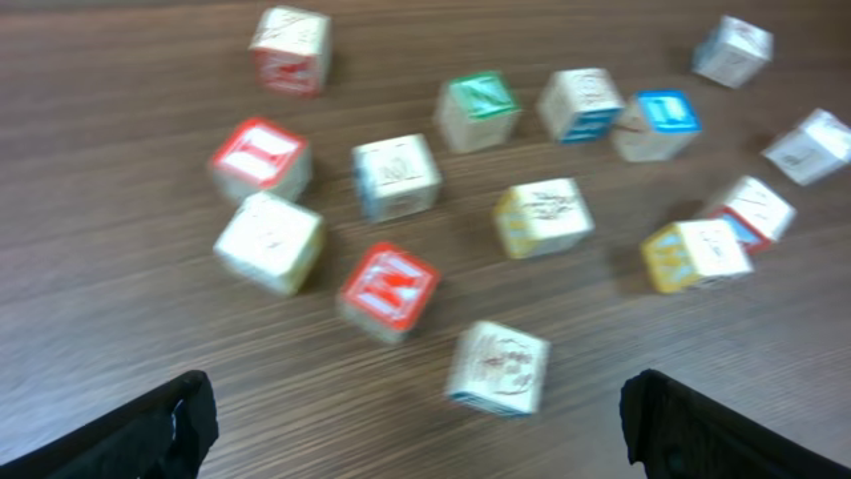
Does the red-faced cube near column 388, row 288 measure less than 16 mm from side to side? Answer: no
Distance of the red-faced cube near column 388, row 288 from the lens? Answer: approx. 180 mm
